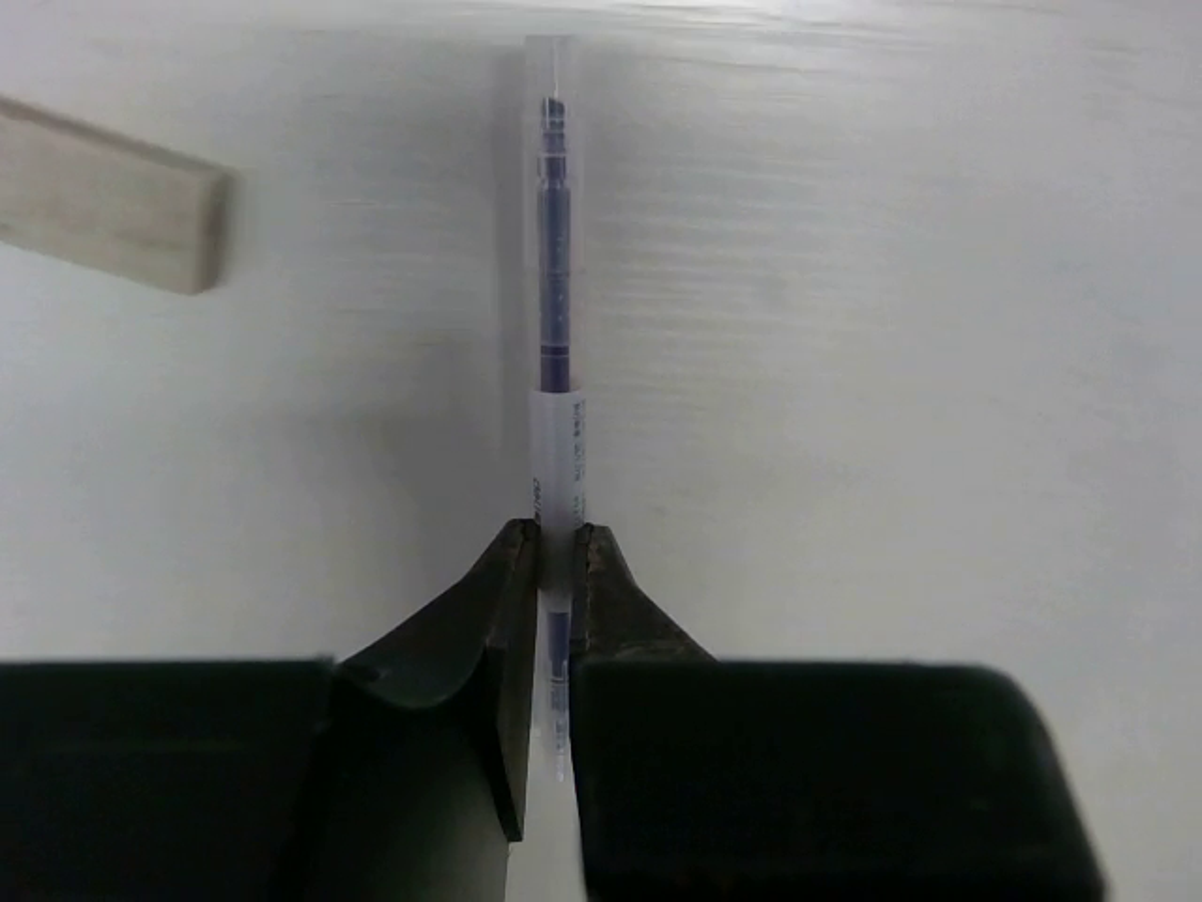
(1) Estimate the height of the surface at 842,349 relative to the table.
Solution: 0.0 centimeters
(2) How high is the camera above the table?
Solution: 13.6 centimeters
